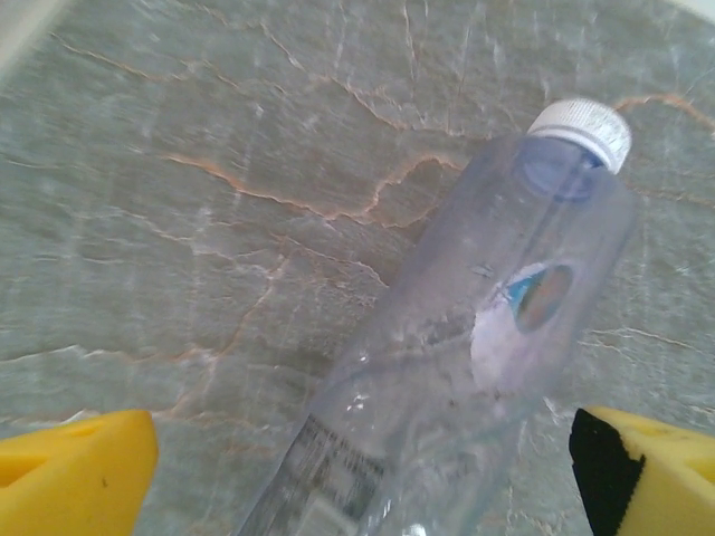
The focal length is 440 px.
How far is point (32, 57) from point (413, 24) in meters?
0.155

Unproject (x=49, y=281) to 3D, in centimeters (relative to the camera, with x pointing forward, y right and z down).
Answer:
(15.3, -10.6, 0.5)

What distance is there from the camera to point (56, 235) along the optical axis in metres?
0.157

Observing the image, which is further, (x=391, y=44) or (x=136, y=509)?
(x=391, y=44)

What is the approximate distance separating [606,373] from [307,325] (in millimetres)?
112

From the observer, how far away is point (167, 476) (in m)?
0.143

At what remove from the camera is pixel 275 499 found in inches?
4.01

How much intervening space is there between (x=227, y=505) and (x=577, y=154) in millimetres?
156

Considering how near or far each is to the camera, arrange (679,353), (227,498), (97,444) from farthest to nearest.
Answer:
1. (679,353)
2. (227,498)
3. (97,444)

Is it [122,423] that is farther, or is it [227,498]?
[227,498]

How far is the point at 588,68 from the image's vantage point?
191 millimetres

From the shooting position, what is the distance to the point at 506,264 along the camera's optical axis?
11.8cm

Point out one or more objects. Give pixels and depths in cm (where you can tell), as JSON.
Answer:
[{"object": "worktop", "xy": [168, 225], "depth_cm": 16.1}, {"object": "white-capped clear bottle", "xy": [492, 313]}]

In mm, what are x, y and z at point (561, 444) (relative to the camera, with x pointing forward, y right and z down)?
(156, 75, 63)

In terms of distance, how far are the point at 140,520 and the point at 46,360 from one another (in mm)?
62

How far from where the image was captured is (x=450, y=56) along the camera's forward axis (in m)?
0.187

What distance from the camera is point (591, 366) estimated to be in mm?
163

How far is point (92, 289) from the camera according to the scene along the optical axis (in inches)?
6.06
